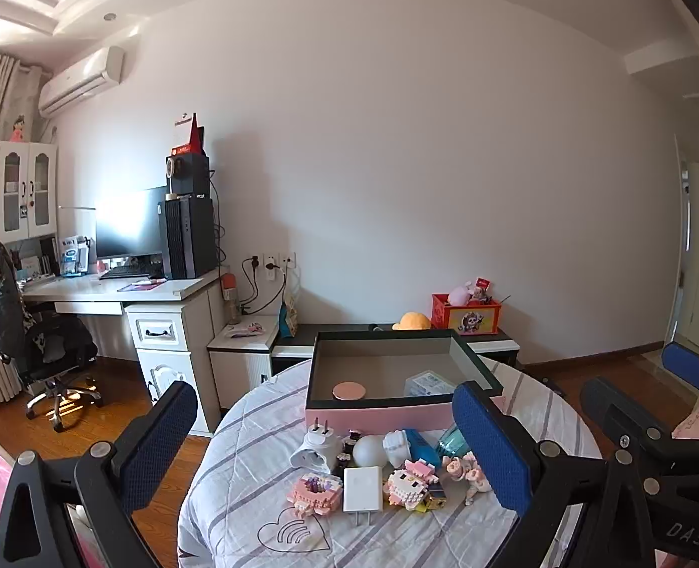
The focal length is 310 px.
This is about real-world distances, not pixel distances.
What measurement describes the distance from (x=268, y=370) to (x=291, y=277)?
51.7 cm

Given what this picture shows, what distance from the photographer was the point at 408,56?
136.7 centimetres

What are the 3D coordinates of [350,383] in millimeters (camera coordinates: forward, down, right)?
(419, 140, 2)

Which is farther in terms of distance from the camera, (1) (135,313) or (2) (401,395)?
(1) (135,313)

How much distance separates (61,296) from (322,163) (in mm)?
1532

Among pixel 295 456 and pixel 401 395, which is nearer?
pixel 295 456

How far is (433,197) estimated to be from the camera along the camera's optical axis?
153.6 centimetres

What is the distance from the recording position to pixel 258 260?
61.87 inches

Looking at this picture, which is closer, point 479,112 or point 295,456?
point 295,456

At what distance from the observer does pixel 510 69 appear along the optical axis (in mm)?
1375

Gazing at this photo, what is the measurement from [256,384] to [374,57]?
5.942ft

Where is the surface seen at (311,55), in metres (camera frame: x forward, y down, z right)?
(1.354, -1.264, -0.176)

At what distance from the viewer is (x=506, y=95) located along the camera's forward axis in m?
1.417

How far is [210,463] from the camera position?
30.7 cm

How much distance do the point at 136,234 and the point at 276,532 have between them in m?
1.652

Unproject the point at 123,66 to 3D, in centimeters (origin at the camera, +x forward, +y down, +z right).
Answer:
(126.6, -151.9, -147.9)

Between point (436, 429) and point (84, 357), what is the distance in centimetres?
178.9

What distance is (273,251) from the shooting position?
1.566 meters

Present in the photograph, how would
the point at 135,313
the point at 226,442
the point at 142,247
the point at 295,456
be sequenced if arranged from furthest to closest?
the point at 142,247, the point at 135,313, the point at 226,442, the point at 295,456

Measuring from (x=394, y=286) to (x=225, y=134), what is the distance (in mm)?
1232

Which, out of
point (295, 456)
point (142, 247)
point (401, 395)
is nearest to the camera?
point (295, 456)

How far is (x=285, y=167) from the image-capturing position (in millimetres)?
1480

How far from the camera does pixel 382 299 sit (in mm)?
1636
